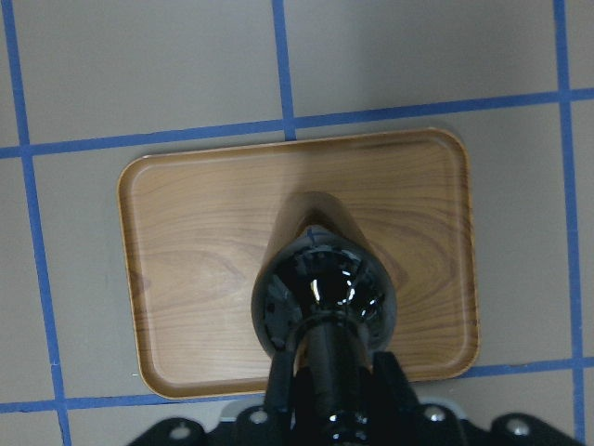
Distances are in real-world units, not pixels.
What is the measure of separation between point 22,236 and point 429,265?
1.225 ft

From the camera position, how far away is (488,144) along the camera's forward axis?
37.9cm

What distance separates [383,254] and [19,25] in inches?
15.11

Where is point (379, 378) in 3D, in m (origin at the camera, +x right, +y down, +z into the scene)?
(0.026, 0.052, 0.143)

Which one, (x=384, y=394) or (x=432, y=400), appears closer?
(x=384, y=394)

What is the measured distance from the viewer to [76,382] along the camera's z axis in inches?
15.94

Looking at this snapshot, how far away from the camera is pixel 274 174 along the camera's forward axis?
0.384 m

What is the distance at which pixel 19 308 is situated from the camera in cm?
40.1

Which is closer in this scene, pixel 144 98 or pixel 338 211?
pixel 338 211

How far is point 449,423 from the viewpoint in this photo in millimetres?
110

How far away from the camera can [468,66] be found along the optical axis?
0.374 m

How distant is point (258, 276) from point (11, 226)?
0.310 metres

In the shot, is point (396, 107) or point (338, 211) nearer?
point (338, 211)

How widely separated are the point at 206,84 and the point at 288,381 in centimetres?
30.9

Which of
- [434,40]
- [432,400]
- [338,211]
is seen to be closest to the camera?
[338,211]

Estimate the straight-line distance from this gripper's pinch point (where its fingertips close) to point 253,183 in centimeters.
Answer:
24.9

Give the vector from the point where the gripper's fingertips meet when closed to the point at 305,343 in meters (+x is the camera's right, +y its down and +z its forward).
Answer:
(-0.010, -0.013, 0.002)

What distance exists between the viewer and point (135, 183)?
0.387 metres

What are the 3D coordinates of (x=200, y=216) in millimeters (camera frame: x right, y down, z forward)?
(-91, -6, 388)

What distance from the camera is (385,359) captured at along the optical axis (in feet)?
0.497

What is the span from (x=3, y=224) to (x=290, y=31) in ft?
1.033

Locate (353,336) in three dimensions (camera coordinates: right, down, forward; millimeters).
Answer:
(20, 44, 163)

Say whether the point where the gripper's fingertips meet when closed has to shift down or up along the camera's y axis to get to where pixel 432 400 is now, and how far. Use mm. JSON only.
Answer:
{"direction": "down", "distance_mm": 107}

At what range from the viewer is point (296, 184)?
1.259 ft

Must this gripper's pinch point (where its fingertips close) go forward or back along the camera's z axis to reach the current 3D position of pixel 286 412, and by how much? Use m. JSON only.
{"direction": "back", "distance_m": 0.040}

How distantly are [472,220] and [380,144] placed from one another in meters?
0.108

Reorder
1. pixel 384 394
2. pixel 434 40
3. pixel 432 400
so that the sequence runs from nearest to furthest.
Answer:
pixel 384 394
pixel 434 40
pixel 432 400
